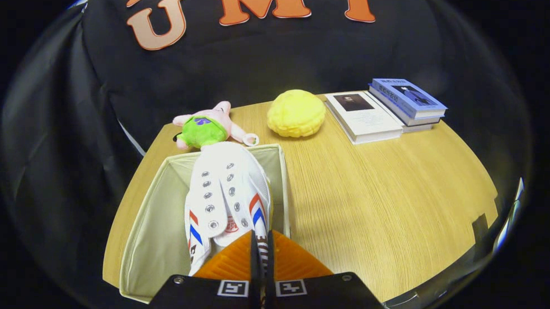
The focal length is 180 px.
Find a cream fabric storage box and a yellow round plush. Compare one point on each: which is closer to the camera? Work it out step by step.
Cream fabric storage box: pixel (154, 259), depth ≈ 17.9 cm
Yellow round plush: pixel (296, 111), depth ≈ 44.4 cm
Depths: 17.9 < 44.4
Answer: cream fabric storage box
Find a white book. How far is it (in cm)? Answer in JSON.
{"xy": [371, 124], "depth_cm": 43.8}
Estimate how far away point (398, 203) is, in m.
0.283
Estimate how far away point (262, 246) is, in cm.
11.8
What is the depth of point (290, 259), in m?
0.094
